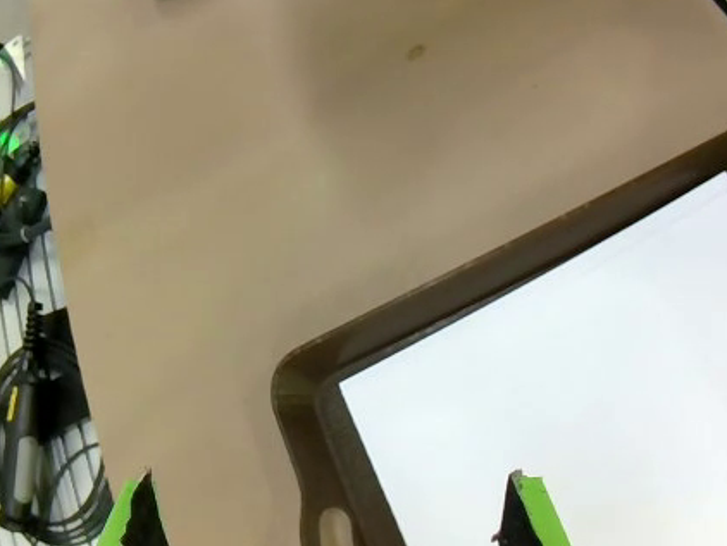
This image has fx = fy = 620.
Prompt: How far is the spot at pixel <295, 64> from where the picture was taken?
Response: 501 mm

Prompt: How far is the white sheet at pixel <617, 386> from where the picture was taken?
Response: 361 mm

Prompt: How far is the spot at pixel <476, 538> from where the picture was taken?
Response: 358 mm

Prompt: How far is the spot at pixel <479, 6> from where the picture was taken?
Response: 469 mm

